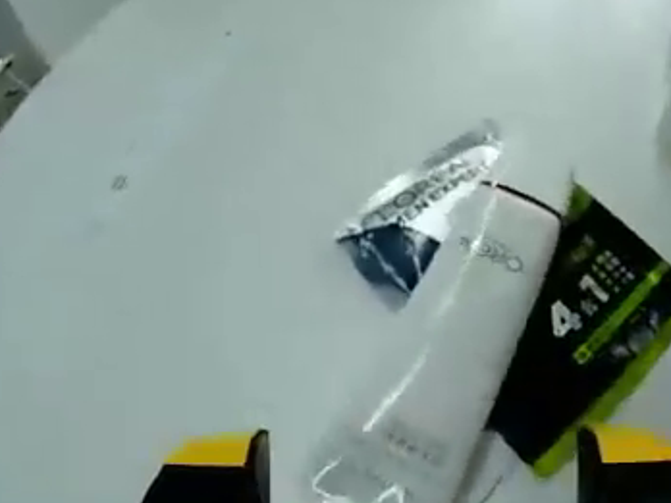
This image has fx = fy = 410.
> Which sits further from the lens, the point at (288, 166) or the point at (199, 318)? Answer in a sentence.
As for the point at (199, 318) and the point at (288, 166), the farther away is the point at (288, 166).
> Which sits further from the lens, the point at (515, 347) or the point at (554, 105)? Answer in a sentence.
As for the point at (554, 105) and the point at (515, 347), the farther away is the point at (554, 105).
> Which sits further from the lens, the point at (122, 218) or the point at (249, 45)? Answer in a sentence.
As for the point at (249, 45) and the point at (122, 218), the farther away is the point at (249, 45).
